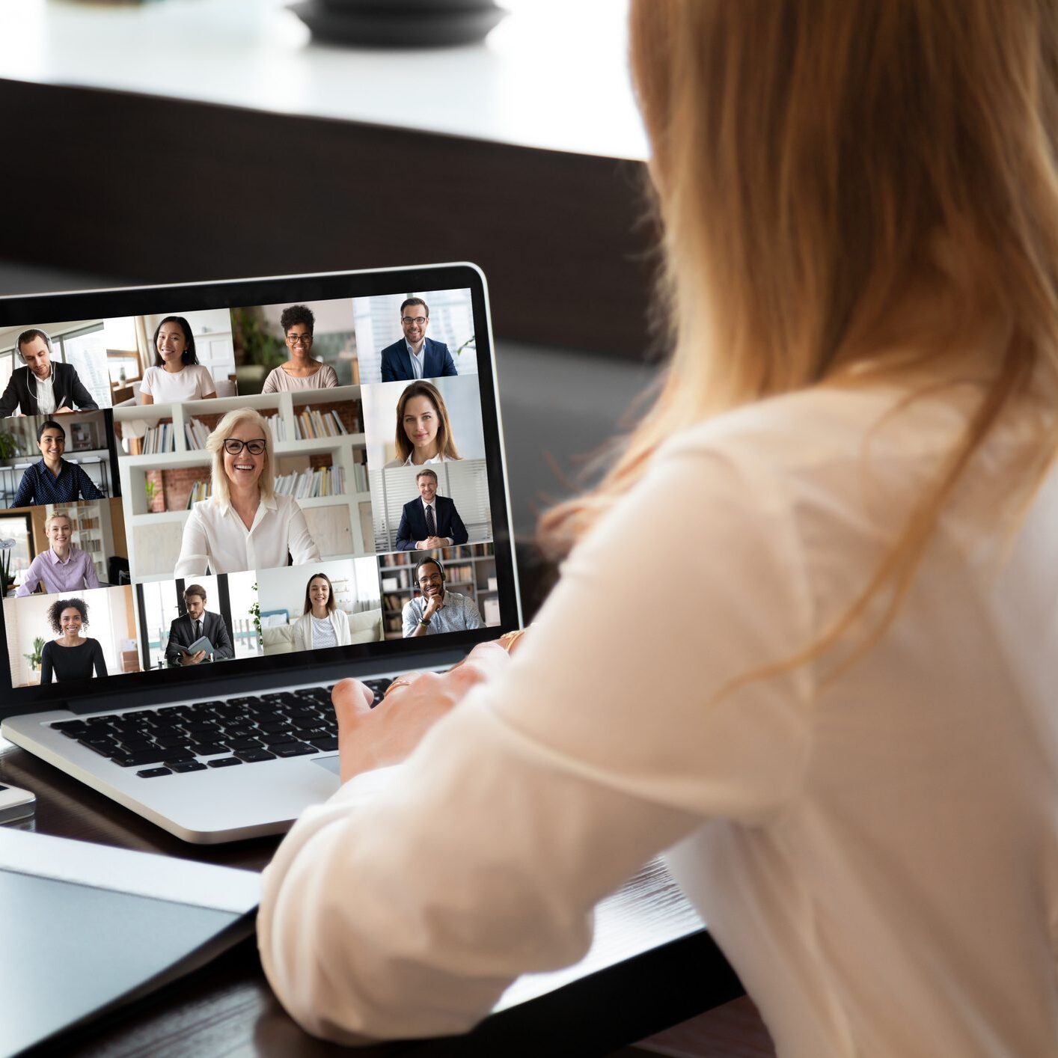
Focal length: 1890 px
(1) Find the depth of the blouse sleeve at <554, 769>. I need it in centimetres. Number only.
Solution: 70.8
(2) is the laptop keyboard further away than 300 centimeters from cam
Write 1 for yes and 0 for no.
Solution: 0
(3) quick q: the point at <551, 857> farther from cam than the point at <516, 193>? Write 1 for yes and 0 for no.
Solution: 0
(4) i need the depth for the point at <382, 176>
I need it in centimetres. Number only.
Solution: 137.6
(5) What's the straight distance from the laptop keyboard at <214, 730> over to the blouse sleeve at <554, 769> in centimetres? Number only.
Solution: 45.3
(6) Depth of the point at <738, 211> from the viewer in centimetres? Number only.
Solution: 77.5
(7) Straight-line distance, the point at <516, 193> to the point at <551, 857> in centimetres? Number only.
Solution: 75.2
